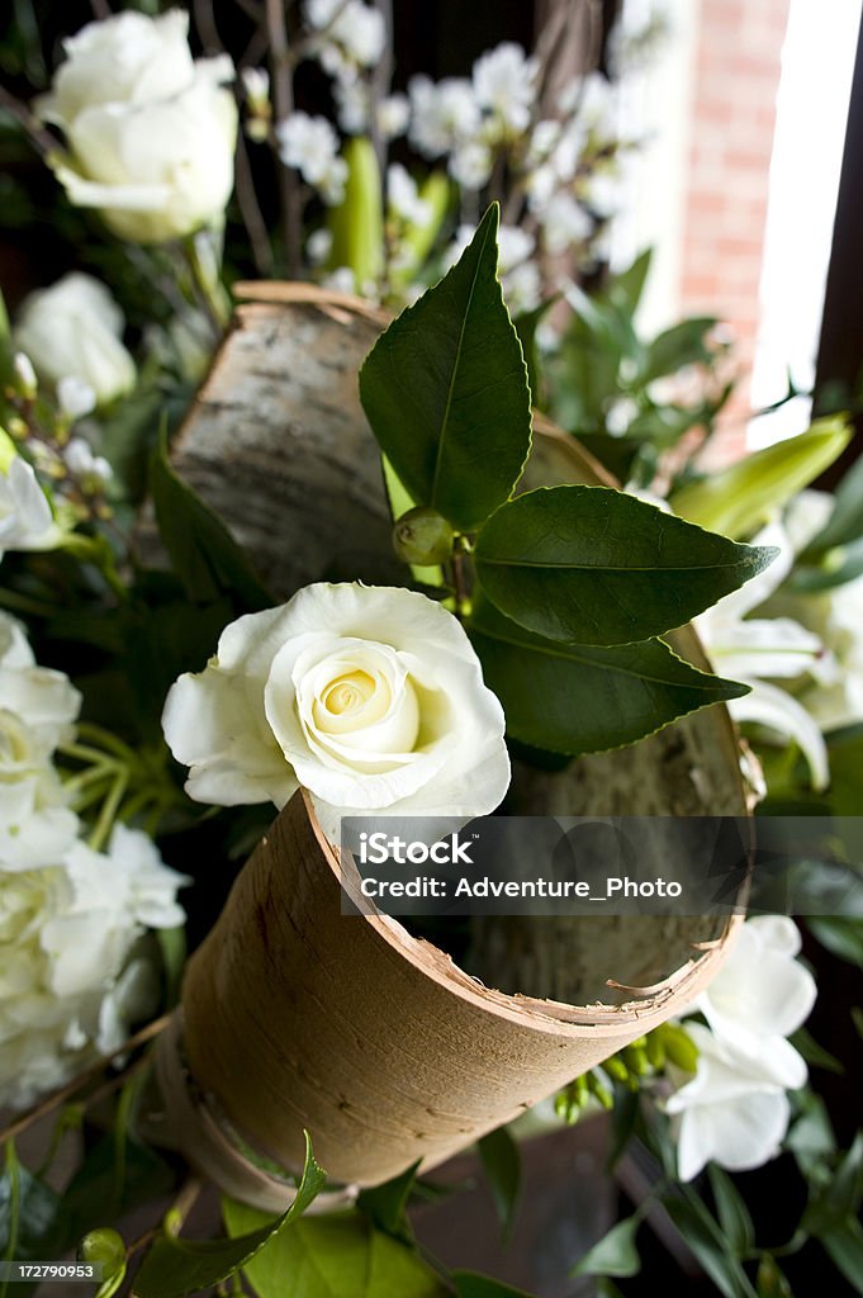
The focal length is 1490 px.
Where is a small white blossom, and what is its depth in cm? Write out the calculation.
Pixel: (744, 1052)
Endpoints: (687, 1180), (779, 915)
Apparent span = √((779 - 687)² + (1180 - 915)²) = 281 px
True span ≈ 7.3 cm
Distance from the camera = focal length · true span / apparent span = 1490 · 7.3 / 281 = 38.7 cm
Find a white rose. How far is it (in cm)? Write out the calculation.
Pixel: (344, 709)
Endpoints: (167, 704), (502, 716)
Apparent span = √((502 - 167)² + (716 - 704)²) = 335 px
True span ≈ 6.9 cm
Distance from the camera = focal length · true span / apparent span = 1490 · 6.9 / 335 = 30.7 cm
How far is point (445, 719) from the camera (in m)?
0.308
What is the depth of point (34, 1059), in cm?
39.2
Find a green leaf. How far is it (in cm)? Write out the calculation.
Pixel: (453, 392)
Endpoints: (450, 522), (489, 208)
Apparent span = √((489 - 450)² + (522 - 208)²) = 316 px
True span ≈ 6.6 cm
Distance from the camera = focal length · true span / apparent span = 1490 · 6.6 / 316 = 31.1 cm
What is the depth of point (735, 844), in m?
0.341
